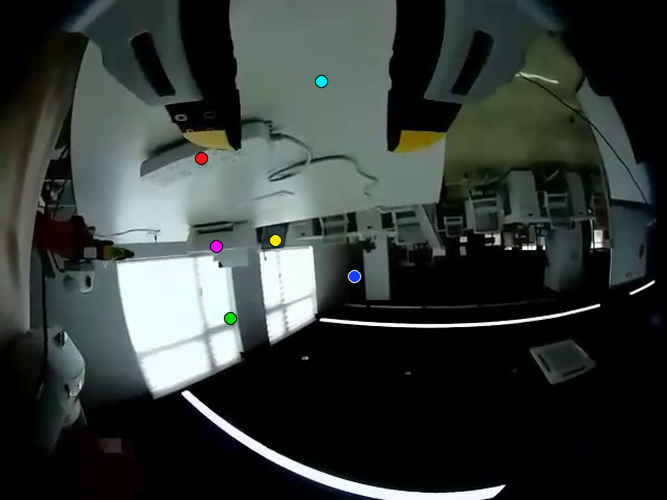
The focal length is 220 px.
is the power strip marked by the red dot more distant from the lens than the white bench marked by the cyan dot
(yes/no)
Yes.
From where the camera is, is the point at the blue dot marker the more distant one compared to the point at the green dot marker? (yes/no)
Yes.
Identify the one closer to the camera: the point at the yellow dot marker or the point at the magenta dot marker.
The point at the magenta dot marker.
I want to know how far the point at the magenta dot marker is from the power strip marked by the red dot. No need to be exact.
1.0 m.
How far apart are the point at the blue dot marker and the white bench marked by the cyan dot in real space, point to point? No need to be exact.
6.0 m.
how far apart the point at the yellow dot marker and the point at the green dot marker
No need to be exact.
1.4 m.
